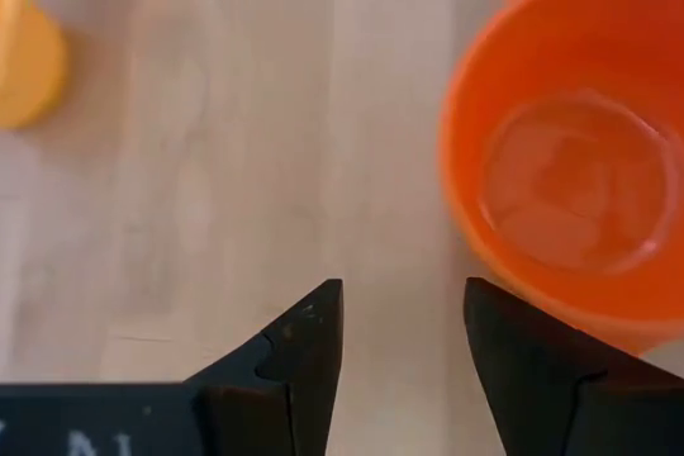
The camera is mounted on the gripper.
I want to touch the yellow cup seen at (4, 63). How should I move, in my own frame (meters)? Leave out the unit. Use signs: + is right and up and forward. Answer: -0.150, 0.063, 0.072
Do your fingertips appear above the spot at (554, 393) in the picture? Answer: yes
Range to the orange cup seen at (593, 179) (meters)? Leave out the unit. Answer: 0.131
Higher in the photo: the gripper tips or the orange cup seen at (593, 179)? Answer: the orange cup seen at (593, 179)
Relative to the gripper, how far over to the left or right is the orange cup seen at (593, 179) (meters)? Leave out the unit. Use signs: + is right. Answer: 0.062
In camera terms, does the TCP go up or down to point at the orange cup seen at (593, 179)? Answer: up
